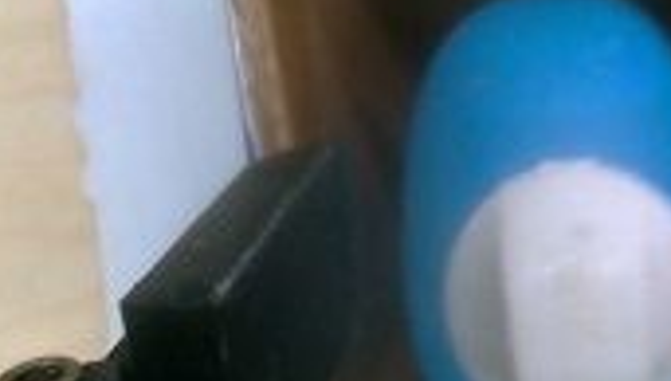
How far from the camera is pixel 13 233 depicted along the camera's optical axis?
0.37 m

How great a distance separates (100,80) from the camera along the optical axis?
13.54 inches

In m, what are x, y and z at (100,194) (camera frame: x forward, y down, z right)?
(0.348, 0.001, -0.085)

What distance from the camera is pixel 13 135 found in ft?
1.19

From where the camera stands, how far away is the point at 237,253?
81 millimetres

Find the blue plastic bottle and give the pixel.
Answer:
(574, 265)

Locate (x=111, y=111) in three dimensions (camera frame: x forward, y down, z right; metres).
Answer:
(0.343, -0.029, -0.080)

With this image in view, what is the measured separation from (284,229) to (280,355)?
1.2 centimetres

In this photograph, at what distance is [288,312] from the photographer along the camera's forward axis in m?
0.09

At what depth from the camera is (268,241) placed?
8.4 centimetres

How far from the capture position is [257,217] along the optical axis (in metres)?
0.09

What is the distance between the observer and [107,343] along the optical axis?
35.6 cm
